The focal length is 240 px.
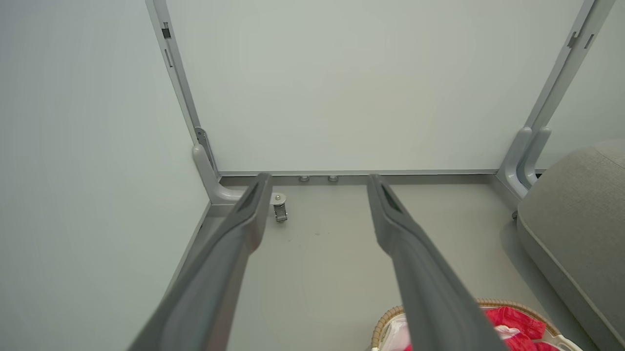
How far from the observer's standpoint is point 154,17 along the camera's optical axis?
389 mm

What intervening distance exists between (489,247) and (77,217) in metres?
0.815

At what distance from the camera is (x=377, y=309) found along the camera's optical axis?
1.601ft

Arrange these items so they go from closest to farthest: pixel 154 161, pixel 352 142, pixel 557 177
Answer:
pixel 154 161 < pixel 557 177 < pixel 352 142

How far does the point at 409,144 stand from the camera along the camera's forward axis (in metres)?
0.685

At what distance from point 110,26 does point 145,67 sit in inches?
2.98

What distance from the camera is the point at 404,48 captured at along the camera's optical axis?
0.532 metres

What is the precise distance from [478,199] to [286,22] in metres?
0.741

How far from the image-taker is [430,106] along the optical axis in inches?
24.31

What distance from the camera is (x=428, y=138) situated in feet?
2.216

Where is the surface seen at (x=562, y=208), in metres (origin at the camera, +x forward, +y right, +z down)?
(0.443, 0.482, 0.076)

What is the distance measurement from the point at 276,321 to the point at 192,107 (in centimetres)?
52.0

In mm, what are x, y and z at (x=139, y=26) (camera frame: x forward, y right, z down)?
(355, -267, -221)

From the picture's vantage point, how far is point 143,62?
1.209 ft

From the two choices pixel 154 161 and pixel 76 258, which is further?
pixel 154 161

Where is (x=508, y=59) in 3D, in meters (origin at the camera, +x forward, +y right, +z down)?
(0.554, 0.463, -0.263)

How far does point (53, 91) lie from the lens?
0.769 ft

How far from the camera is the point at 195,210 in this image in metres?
0.539

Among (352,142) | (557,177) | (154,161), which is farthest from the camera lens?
(352,142)

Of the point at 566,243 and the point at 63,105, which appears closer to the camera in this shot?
the point at 63,105

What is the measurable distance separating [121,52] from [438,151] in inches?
29.47

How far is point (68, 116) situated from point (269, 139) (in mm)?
431

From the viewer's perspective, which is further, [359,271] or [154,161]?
[359,271]
